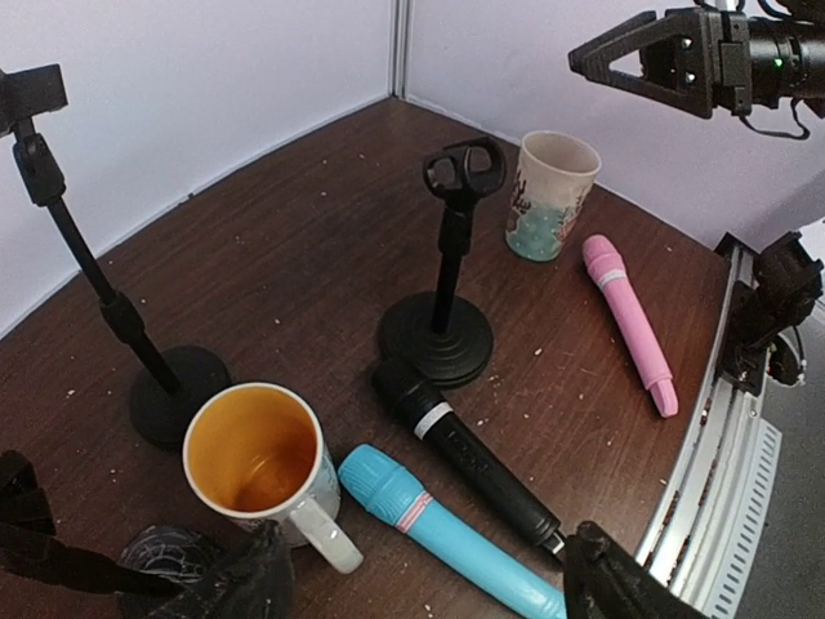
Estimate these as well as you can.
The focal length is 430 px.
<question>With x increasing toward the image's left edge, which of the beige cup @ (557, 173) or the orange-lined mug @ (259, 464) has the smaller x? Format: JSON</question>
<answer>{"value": "the beige cup"}</answer>
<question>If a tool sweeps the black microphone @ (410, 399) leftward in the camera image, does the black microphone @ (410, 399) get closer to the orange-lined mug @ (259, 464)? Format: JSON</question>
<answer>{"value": "yes"}</answer>
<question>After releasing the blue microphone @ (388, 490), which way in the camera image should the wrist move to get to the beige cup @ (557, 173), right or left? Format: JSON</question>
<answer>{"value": "right"}</answer>
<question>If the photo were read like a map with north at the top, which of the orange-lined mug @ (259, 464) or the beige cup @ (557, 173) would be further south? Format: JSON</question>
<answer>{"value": "the orange-lined mug"}</answer>
